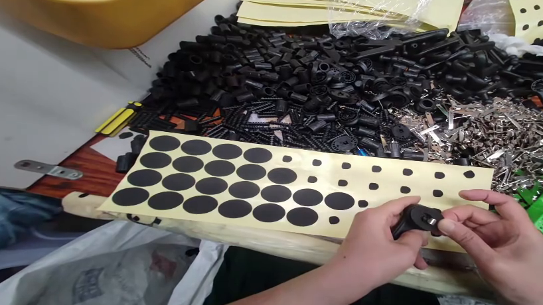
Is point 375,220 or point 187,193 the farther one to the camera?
point 187,193

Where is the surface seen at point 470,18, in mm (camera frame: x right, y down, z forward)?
(412, -387, 335)

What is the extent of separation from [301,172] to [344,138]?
0.09 meters

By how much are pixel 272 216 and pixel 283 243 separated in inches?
1.68

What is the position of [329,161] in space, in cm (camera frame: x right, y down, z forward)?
(8.0, 1.6, 28.9)

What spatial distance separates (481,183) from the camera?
0.671 feet

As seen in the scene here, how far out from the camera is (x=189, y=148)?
13.49 inches

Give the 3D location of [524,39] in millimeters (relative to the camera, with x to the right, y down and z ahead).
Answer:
(532, -331, 301)

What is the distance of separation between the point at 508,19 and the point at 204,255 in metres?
0.87

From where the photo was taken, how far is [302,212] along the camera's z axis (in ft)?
0.90

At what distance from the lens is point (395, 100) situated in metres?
0.31

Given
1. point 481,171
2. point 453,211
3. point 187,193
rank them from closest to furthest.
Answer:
point 453,211
point 481,171
point 187,193

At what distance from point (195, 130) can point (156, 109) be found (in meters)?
0.10

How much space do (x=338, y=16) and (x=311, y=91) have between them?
9.78 inches

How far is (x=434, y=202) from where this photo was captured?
0.733 ft

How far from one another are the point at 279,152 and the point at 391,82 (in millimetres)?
253

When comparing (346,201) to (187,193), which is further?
(187,193)

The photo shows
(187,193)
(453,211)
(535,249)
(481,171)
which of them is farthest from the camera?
(187,193)

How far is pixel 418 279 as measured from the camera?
197 mm

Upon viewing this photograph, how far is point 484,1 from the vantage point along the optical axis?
0.31 m

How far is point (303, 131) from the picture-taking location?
0.32m

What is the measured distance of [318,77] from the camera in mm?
350
